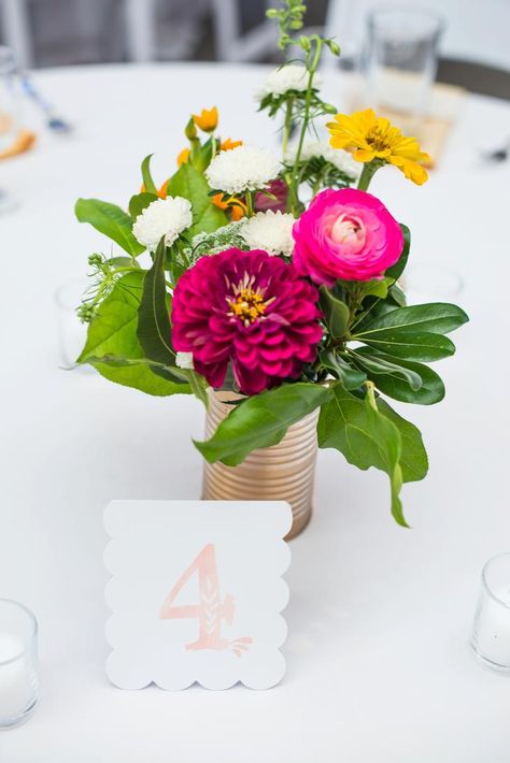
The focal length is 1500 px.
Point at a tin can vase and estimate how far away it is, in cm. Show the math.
Pixel: (266, 466)
Edge pixels: (206, 433), (312, 492)
Size in the image = sqrt((312 - 206)^2 + (492 - 433)^2) = 121 px
True size: about 8.3 cm
Distance from the camera = focal length * true size / size in the image = 1500 * 8.3 / 121 = 102.9 cm
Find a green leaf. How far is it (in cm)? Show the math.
Pixel: (363, 438)
Edge pixels: (331, 390), (407, 526)
Size in the image = sqrt((407 - 331)^2 + (526 - 390)^2) = 156 px
True size: about 9.9 cm
Distance from the camera = focal length * true size / size in the image = 1500 * 9.9 / 156 = 95.2 cm
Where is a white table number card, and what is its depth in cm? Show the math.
Pixel: (197, 593)
Edge pixels: (184, 688), (208, 501)
Size in the image = sqrt((208 - 184)^2 + (688 - 501)^2) = 189 px
True size: about 12.1 cm
Distance from the camera = focal length * true size / size in the image = 1500 * 12.1 / 189 = 96.0 cm
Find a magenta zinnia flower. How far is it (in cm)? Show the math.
Pixel: (245, 318)
Edge pixels: (175, 289), (315, 347)
Size in the image = sqrt((315 - 175)^2 + (347 - 289)^2) = 152 px
True size: about 8.8 cm
Distance from the camera = focal length * true size / size in the image = 1500 * 8.8 / 152 = 86.8 cm
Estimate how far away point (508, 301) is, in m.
1.40
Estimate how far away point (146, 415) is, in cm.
121.3
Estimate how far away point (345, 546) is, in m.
1.09
